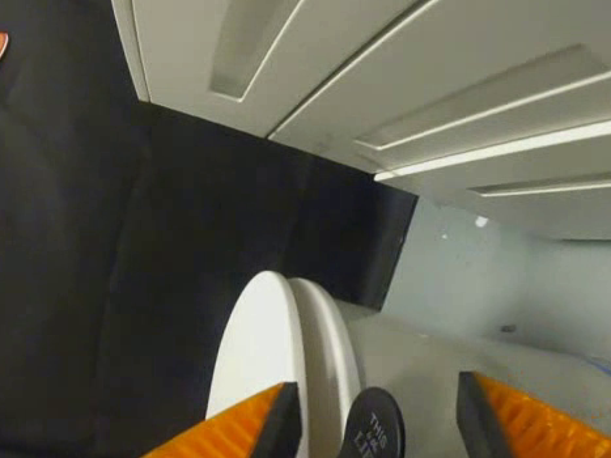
Q: Depth reading at the point at <312, 173>?
A: 1032 mm
Q: How far is the point at <482, 285> from where the picture was taken?
A: 745 mm
Q: Can you tell how far the point at <169, 126> is from the camera?
A: 896 mm
